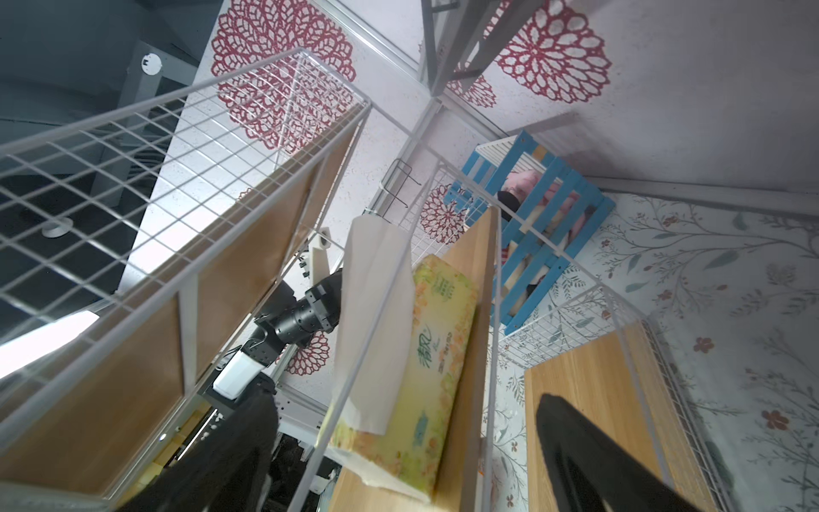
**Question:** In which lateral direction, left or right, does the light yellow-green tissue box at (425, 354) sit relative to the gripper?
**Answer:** Horizontally, the light yellow-green tissue box at (425, 354) is offset from the gripper to the right.

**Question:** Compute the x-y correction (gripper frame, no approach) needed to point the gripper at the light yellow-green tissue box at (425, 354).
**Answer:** The sideways and vertical offset from the gripper's axis to the light yellow-green tissue box at (425, 354) is 1 centimetre to the right and 4 centimetres down.

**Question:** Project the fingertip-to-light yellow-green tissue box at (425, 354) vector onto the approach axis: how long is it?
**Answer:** The axial distance from the jaws to the light yellow-green tissue box at (425, 354) is 7 centimetres.

